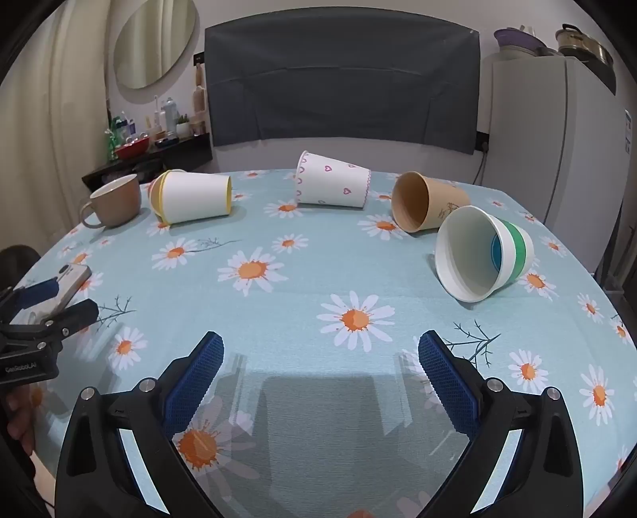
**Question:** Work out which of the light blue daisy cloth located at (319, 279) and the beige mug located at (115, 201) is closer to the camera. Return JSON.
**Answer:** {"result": "light blue daisy cloth"}

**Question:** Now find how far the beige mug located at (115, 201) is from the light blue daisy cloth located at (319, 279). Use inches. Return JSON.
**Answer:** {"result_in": 14.0}

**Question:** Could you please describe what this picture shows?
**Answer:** A robot gripper with dark blue pads faces a table where several cups, most of them lying on their sides, and a mug are spread out in a room.

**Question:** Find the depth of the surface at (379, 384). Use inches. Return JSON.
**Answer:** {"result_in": 5.0}

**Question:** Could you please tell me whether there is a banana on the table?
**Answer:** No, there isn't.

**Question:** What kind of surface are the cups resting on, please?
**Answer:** A table with a floral tablecloth.

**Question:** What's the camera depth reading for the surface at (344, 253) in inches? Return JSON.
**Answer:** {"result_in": 9.3}

